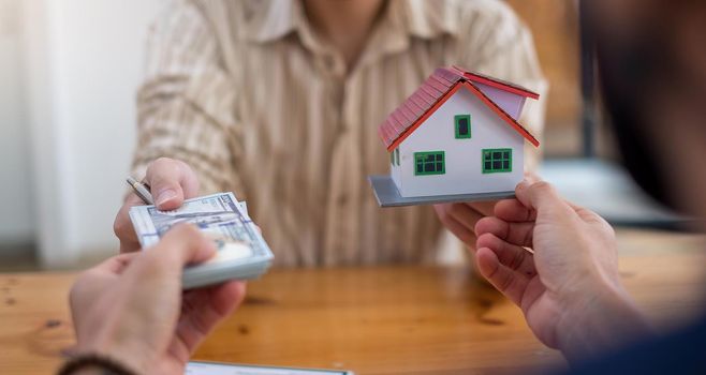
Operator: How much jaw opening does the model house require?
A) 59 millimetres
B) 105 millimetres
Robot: B
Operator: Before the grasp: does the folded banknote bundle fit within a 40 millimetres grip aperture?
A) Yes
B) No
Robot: B
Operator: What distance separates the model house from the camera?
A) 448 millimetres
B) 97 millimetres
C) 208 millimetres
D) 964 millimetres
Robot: D
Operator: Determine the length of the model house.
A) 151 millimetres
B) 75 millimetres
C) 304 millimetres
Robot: A
